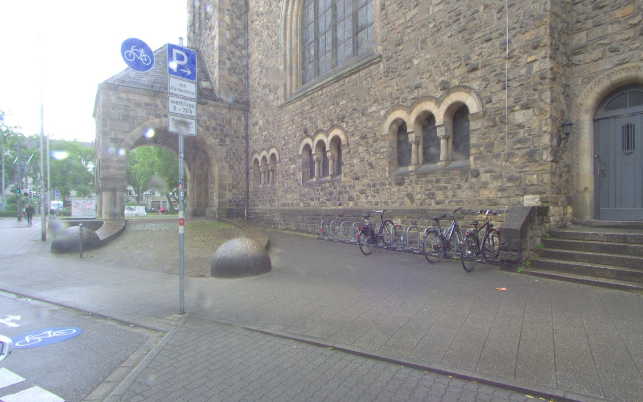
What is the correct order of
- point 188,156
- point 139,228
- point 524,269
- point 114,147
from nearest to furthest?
point 524,269, point 139,228, point 114,147, point 188,156

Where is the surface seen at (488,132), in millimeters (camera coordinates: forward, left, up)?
(8419, -3977, 1564)

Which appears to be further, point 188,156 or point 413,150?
point 188,156

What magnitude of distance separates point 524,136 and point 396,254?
13.3 feet

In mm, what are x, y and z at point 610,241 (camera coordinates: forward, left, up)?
(6304, -5195, -707)

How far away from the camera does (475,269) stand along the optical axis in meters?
7.07

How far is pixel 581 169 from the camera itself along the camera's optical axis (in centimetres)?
774

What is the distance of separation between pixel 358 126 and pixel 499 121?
5.10 metres

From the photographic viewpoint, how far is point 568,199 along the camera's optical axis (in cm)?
769

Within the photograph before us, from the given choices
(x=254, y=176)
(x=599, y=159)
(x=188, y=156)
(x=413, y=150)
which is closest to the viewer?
(x=599, y=159)

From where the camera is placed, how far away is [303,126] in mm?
15580

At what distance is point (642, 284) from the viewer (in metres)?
5.32

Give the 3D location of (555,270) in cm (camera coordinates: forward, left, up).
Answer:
(631, -419, -120)

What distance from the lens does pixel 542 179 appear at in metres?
7.42

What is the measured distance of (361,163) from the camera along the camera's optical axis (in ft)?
40.4

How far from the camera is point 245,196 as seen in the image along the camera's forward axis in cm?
2051

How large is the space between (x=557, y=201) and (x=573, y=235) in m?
0.83

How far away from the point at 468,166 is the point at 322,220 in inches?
257

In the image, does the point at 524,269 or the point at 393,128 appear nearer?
the point at 524,269

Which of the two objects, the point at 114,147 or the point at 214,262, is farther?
the point at 114,147

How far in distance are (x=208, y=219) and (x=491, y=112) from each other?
16.8 metres

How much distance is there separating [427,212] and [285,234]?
679 centimetres

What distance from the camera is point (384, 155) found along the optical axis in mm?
11315
